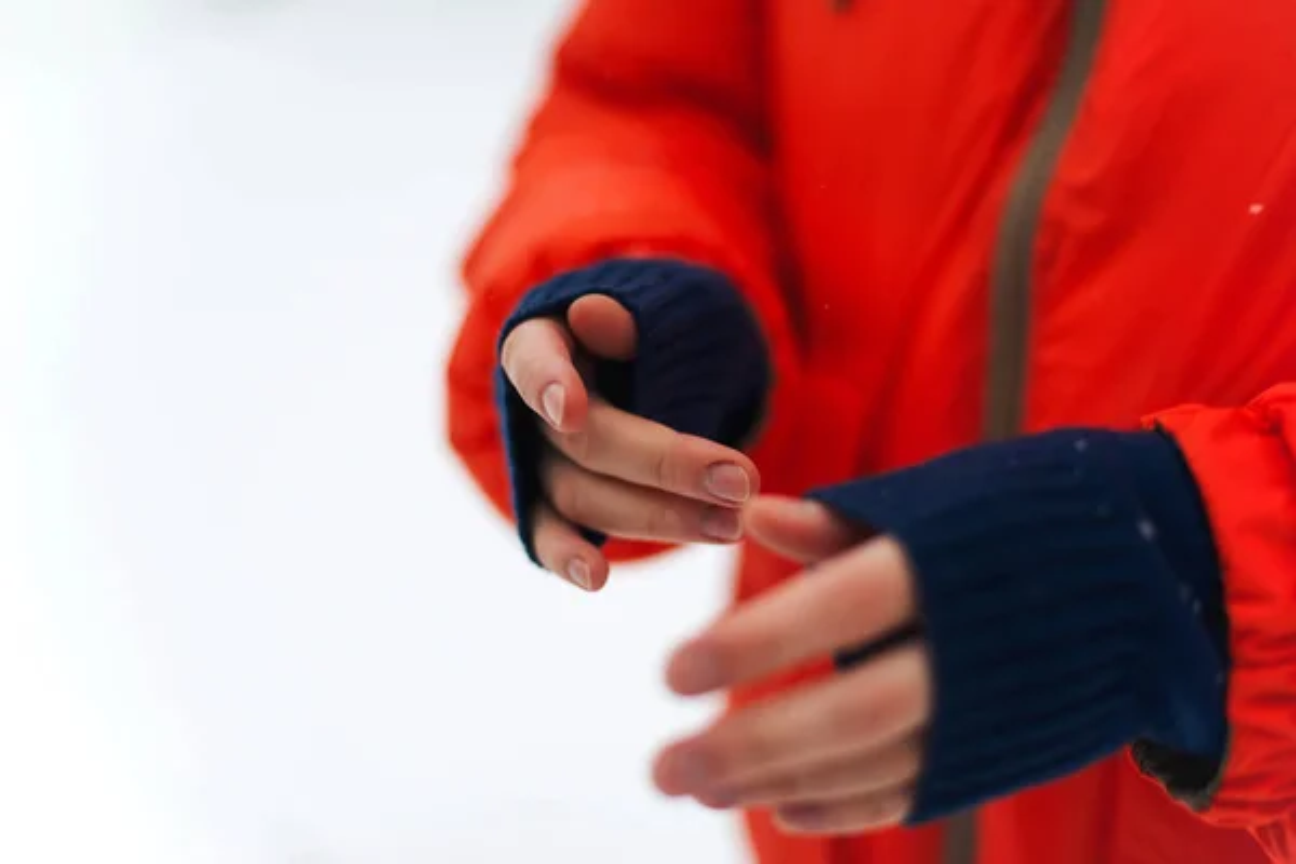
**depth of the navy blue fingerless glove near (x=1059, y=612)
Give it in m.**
0.441 metres

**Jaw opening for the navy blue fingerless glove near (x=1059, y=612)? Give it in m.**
0.092 metres

